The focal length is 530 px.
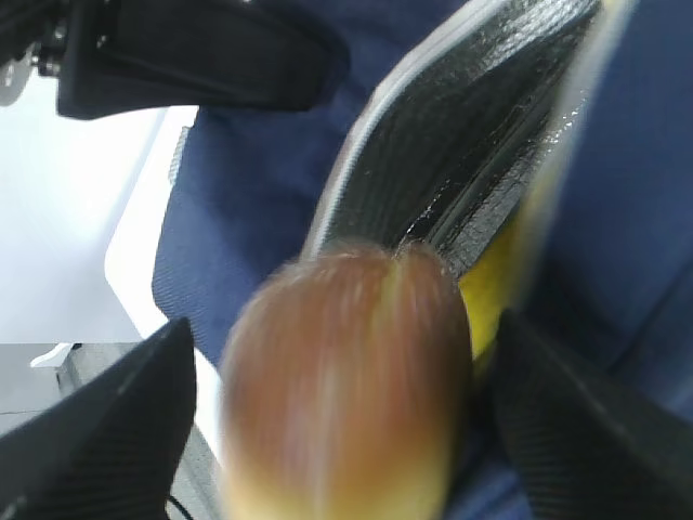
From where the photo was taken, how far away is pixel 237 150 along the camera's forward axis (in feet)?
0.63

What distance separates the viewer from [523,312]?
11.5 centimetres

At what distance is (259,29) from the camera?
0.531 ft

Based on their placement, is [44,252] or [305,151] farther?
[44,252]

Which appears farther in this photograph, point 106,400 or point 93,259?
point 93,259

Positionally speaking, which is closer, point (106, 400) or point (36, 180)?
point (106, 400)

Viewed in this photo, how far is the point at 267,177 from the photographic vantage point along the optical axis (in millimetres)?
194

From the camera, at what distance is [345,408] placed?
99 mm

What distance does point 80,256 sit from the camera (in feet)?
2.14

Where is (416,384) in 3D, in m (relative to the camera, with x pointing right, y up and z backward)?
(0.013, -0.028, -0.103)

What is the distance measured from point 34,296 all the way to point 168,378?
63.5cm

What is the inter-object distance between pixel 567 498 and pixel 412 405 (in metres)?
0.03

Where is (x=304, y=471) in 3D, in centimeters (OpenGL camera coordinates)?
(-0.8, -4.3, -10.0)

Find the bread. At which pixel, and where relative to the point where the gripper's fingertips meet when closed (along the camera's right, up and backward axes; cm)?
[347,379], offset (0.1, -0.1, 2.1)

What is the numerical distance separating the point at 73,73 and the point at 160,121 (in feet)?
1.71

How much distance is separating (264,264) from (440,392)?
0.10 meters

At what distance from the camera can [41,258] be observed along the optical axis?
2.040 feet

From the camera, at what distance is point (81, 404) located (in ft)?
0.27
